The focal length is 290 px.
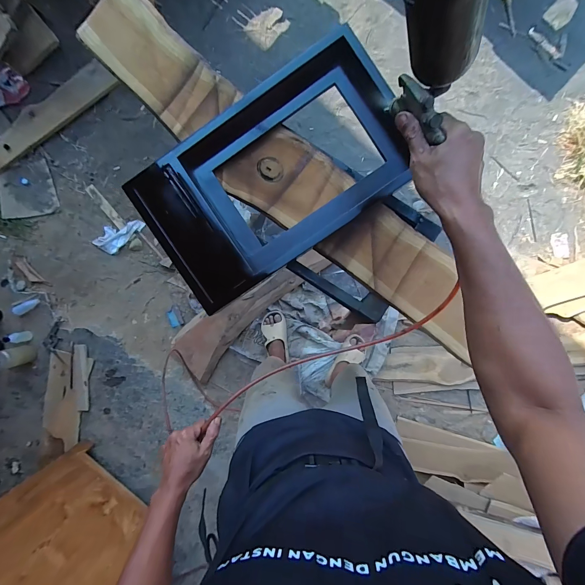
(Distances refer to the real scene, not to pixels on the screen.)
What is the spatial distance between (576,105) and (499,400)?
1.68m

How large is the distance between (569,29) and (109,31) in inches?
71.06

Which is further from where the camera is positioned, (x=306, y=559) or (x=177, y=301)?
(x=177, y=301)

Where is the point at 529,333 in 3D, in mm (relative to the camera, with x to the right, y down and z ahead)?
(251, 43, 313)

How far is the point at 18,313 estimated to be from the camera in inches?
46.55

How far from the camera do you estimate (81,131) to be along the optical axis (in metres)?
1.31

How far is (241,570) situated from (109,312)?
4.323 ft

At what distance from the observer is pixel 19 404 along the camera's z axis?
48.38 inches

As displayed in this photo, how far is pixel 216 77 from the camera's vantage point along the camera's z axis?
589mm

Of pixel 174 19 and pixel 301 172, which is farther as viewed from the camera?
pixel 174 19

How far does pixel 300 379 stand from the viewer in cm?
131.8

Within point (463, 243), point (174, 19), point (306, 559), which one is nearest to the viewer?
point (306, 559)

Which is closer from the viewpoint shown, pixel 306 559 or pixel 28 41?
pixel 306 559

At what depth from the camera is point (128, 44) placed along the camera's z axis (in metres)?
0.59

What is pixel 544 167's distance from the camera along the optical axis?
1.31 meters

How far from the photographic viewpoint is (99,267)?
4.280 feet

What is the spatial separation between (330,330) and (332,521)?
105.6 cm

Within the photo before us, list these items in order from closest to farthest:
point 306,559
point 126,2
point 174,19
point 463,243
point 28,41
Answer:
point 306,559 < point 463,243 < point 126,2 < point 28,41 < point 174,19

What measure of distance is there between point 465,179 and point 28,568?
1377mm

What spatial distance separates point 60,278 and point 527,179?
2077 mm

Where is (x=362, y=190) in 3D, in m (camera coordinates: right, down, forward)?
(0.137, -0.200, 0.577)

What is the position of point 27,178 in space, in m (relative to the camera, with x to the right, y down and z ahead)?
(-1.144, -0.492, 1.275)

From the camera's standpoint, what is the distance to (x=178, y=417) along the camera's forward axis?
1237mm
